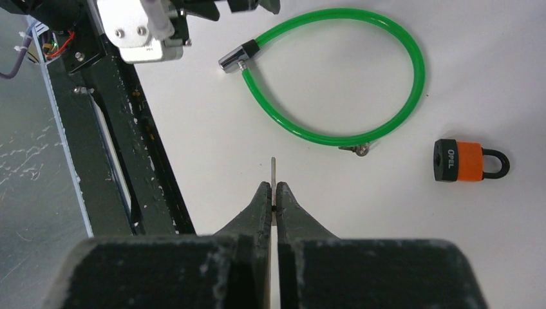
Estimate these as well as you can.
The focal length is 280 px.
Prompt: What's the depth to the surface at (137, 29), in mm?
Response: approximately 187 millimeters

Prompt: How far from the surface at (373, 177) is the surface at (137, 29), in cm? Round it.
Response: approximately 28 centimeters

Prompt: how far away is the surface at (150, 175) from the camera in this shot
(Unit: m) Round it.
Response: approximately 0.39 meters

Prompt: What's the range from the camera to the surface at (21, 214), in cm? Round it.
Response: approximately 42 centimeters

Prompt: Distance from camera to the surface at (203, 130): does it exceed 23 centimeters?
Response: yes

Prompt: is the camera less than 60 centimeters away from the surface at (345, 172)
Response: yes

